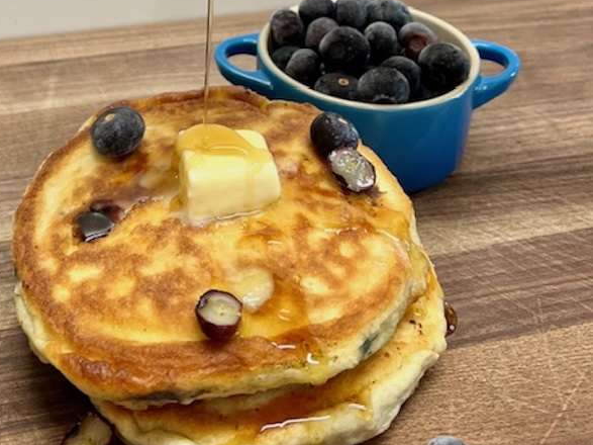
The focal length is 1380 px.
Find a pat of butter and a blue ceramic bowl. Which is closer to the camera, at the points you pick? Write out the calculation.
Pat of butter: pixel (223, 172), depth ≈ 43.7 cm
Blue ceramic bowl: pixel (390, 126), depth ≈ 51.2 cm
Depths: 43.7 < 51.2
Closer: pat of butter
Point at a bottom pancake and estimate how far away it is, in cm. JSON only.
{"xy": [290, 409], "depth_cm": 41.6}
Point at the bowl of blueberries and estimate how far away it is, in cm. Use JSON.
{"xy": [378, 75], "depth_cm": 50.8}
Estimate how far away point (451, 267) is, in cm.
49.7
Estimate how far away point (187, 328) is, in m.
0.414
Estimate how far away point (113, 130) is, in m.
0.469
